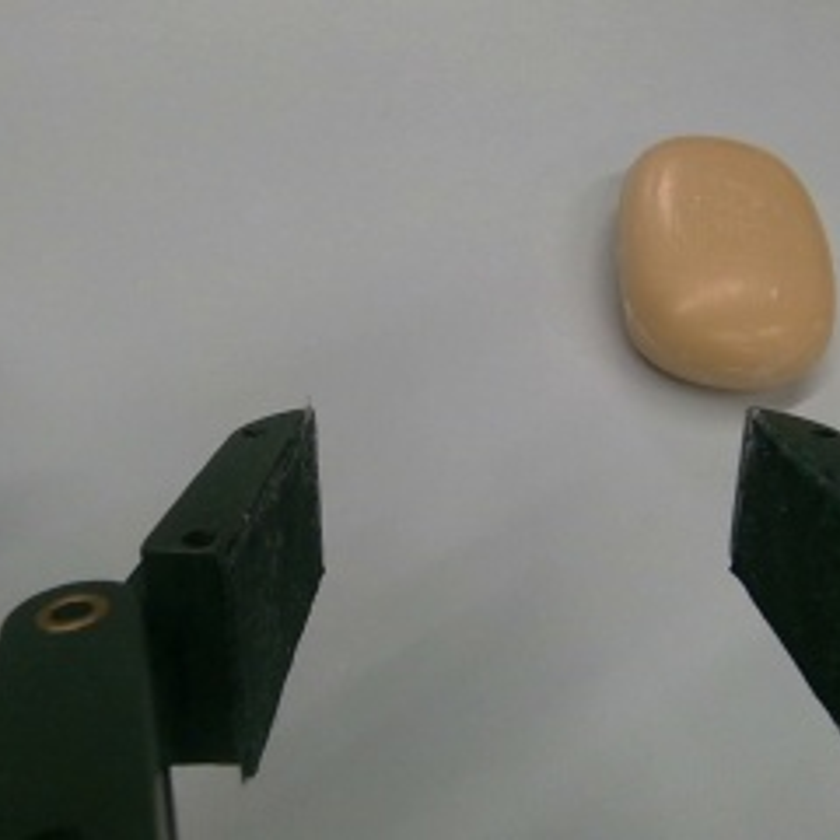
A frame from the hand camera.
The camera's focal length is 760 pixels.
<question>Please check if the soap bar's width goes beyond 9 centimeters.</question>
<answer>no</answer>
<question>What distance is the soap bar from the camera at? A rough figure will do. Answer in a sentence.</question>
<answer>The estimated depth of the soap bar from the camera is 19 centimeters.</answer>
